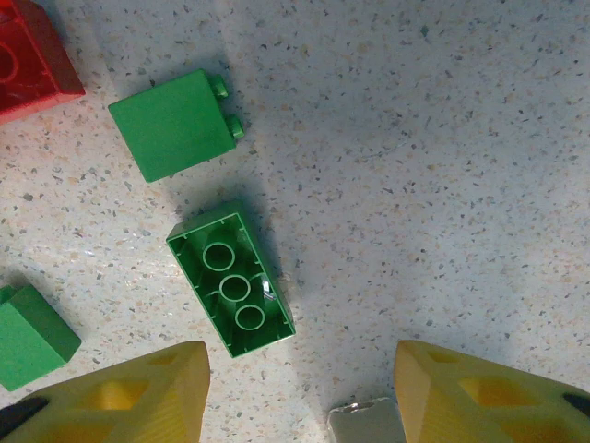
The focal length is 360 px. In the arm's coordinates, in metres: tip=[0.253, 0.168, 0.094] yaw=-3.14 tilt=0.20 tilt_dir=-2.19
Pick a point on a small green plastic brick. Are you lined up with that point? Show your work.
Small green plastic brick: at (222, 260)
Going straight down, the gripper lands at: (279, 247)
Offset right in the image ≈ -0.026 m
Offset up in the image ≈ 0.002 m
Image right, in the arm's axes = (cos(yaw), sin(yaw)) = (cos(-3.14), sin(-3.14)) = (-1.000, -0.002)
Image up, in the arm's axes = (-sin(yaw), cos(yaw)) = (0.002, -1.000)
Move = offset right · image right + offset up · image up = -0.026 · (-1.000, -0.002) + 0.002 · (0.002, -1.000) = (0.026, -0.002) m
Goal = tip + move = (0.253, 0.168) + (0.026, -0.002) = (0.279, 0.166) m
Length of the move = √(0.026² + (-0.002)²) = 0.026 m
Lined up (within 0.02 m)? 0.026 ≥ 0.02, so no
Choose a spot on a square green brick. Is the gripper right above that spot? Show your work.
Square green brick: at (172, 125)
Going straight down, the gripper lands at: (279, 247)
Offset right in the image ≈ -0.040 m
Offset up in the image ≈ 0.057 m
Image right, in the arm's axes = (cos(yaw), sin(yaw)) = (cos(-3.14), sin(-3.14)) = (-1.000, -0.002)
Image up, in the arm's axes = (-sin(yaw), cos(yaw)) = (0.002, -1.000)
Move = offset right · image right + offset up · image up = -0.040 · (-1.000, -0.002) + 0.057 · (0.002, -1.000) = (0.040, -0.057) m
Goal = tip + move = (0.253, 0.168) + (0.040, -0.057) = (0.293, 0.111) m
Length of the move = √(0.040² + (-0.057)²) = 0.070 m
Lined up (within 0.02 m)? 0.070 ≥ 0.02, so no
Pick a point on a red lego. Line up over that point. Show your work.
Red lego: at (40, 80)
Going straight down, the gripper lands at: (279, 247)
Offset right in the image ≈ -0.081 m
Offset up in the image ≈ 0.073 m
Image right, in the arm's axes = (cos(yaw), sin(yaw)) = (cos(-3.14), sin(-3.14)) = (-1.000, -0.002)
Image up, in the arm's axes = (-sin(yaw), cos(yaw)) = (0.002, -1.000)
Move = offset right · image right + offset up · image up = -0.081 · (-1.000, -0.002) + 0.073 · (0.002, -1.000) = (0.081, -0.073) m
Goal = tip + move = (0.253, 0.168) + (0.081, -0.073) = (0.334, 0.095) m
Length of the move = √(0.081² + (-0.073)²) = 0.109 m
Lined up already (within 0.02 m)? 0.109 ≥ 0.02, so no
